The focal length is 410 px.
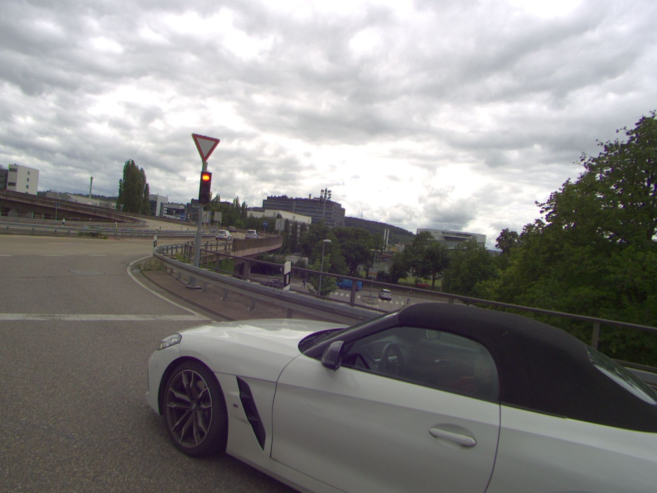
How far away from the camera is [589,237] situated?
1460cm

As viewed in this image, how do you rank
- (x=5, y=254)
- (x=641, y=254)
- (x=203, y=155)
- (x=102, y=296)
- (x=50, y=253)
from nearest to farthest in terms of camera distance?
1. (x=102, y=296)
2. (x=203, y=155)
3. (x=641, y=254)
4. (x=5, y=254)
5. (x=50, y=253)

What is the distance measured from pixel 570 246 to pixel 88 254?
21.4 meters

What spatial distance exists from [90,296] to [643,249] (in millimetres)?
17607

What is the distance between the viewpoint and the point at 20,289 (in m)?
8.36

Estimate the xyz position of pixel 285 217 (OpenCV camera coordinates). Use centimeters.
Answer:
(-651, -410, 6036)

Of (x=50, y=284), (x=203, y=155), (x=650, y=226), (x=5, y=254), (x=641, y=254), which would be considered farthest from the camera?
(x=5, y=254)

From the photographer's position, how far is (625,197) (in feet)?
47.5

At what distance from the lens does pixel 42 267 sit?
1258 cm

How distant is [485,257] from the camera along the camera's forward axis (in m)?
52.7

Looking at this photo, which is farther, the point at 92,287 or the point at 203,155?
the point at 203,155

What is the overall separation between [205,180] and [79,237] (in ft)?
84.5

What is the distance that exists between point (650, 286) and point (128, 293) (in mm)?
15246

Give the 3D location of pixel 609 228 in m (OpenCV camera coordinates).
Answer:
(9.79, -0.59, 14.60)

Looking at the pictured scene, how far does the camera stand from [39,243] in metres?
22.5

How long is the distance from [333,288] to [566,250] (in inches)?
1041

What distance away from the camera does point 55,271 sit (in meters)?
12.1

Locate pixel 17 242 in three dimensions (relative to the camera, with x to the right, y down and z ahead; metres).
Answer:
(-16.88, -0.20, 21.30)

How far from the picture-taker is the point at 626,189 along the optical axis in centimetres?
1484

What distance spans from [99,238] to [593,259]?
34741 millimetres

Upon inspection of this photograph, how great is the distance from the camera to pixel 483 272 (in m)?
53.2

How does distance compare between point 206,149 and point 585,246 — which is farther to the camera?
point 585,246
